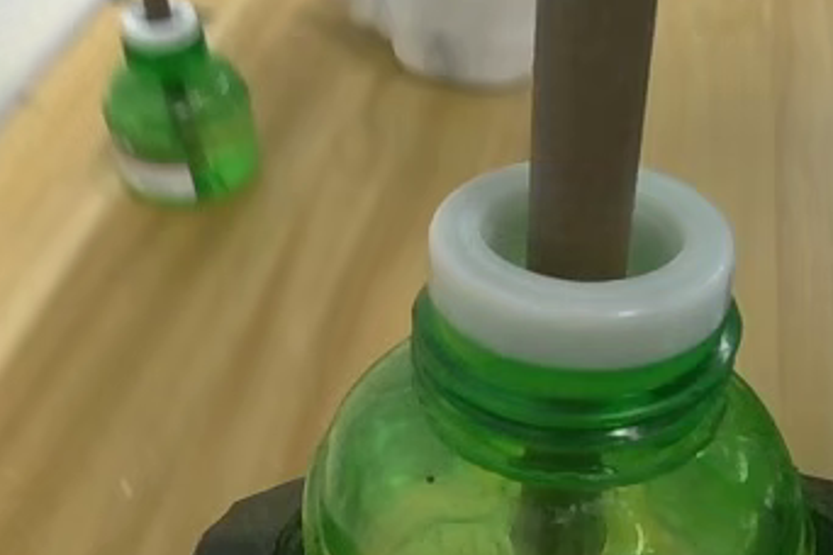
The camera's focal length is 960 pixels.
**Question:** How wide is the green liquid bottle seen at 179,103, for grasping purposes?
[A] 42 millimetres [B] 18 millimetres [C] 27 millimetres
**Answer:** A

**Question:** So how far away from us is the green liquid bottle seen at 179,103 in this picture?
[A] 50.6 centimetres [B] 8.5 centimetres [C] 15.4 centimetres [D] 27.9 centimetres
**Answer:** D

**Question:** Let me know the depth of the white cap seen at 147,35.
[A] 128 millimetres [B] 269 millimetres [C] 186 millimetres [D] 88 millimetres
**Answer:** B

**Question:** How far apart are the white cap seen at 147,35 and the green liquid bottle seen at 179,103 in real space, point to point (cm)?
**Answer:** 2.0 centimetres.

